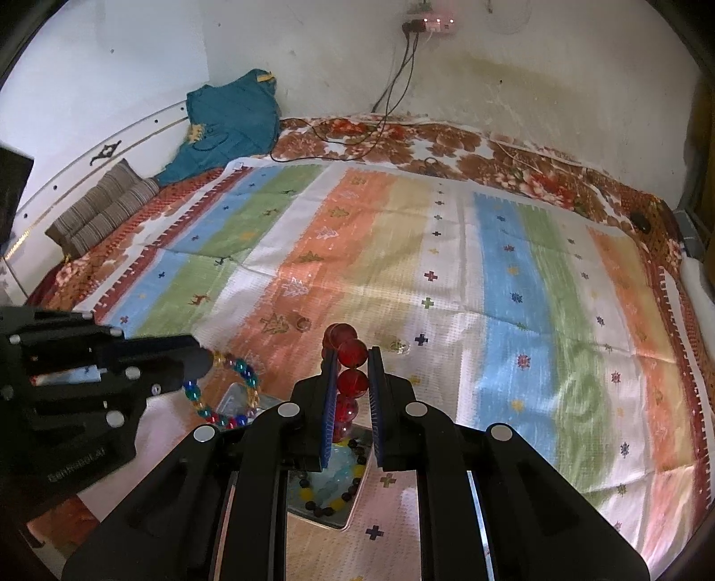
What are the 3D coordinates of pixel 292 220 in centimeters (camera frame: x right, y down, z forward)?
(-12.4, -13.8, 50.8)

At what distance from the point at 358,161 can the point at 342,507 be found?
0.764m

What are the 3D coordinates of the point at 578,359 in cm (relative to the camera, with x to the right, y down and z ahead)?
(31.8, 9.6, 29.2)

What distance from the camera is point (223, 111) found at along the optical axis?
0.803 m

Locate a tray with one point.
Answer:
(344, 514)

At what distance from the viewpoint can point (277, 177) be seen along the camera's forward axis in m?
0.655

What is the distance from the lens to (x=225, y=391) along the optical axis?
0.920ft

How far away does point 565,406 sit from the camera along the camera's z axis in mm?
253

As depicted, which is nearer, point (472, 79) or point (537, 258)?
point (537, 258)

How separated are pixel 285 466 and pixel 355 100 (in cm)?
107.9

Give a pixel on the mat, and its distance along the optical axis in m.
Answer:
(492, 286), 0.388 m

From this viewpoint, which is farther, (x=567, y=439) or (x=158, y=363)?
(x=567, y=439)

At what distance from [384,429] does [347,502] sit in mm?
206

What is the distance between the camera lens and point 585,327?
32.8cm

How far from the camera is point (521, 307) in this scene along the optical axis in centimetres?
36.2

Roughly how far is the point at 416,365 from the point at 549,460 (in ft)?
0.681

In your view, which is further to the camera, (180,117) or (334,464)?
(180,117)

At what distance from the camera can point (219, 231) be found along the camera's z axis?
49.9 cm

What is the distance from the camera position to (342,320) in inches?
14.06
